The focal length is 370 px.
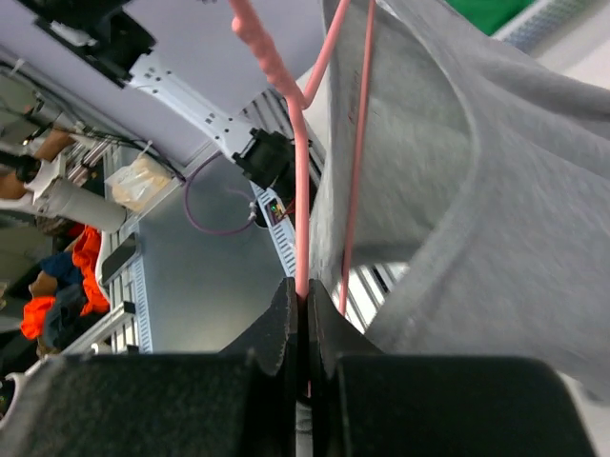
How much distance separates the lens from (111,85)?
2.407ft

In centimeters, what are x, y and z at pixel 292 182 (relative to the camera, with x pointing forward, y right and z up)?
(65.1, -2.9, 8.8)

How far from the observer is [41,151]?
4.343 feet

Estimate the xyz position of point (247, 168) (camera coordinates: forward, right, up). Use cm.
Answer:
(58.7, -9.7, 10.2)

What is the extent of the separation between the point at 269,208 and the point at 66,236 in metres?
1.47

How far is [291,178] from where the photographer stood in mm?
643

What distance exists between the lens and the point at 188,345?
69.5 cm

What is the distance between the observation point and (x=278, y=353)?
7.3 cm

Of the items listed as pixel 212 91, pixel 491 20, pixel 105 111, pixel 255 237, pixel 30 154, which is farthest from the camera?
pixel 30 154

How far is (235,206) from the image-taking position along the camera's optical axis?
773mm

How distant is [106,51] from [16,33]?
0.868ft

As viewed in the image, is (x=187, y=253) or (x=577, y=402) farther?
(x=187, y=253)

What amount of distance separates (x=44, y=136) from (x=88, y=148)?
0.21 metres

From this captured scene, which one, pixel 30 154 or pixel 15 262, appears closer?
pixel 30 154

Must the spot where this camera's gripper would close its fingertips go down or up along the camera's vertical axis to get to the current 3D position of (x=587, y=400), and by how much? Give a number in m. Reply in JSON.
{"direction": "down", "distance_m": 0.151}

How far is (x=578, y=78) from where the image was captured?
1.638 feet

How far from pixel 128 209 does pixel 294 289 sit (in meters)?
1.01

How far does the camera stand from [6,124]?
2.392 feet

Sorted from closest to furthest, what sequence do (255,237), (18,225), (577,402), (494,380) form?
(494,380), (577,402), (255,237), (18,225)

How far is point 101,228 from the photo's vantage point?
97.8cm

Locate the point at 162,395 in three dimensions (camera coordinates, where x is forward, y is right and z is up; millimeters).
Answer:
(31, -12, -14)

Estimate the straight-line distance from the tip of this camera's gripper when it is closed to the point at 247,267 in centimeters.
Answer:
55.6

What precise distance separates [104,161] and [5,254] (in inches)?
69.34

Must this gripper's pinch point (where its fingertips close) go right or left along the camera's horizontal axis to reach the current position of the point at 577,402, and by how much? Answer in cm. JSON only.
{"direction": "right", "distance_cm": 27.5}

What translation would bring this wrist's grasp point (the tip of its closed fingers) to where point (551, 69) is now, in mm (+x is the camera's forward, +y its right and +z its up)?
(375, 346, 252)

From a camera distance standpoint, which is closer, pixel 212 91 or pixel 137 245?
pixel 212 91

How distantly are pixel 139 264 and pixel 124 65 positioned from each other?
500 mm
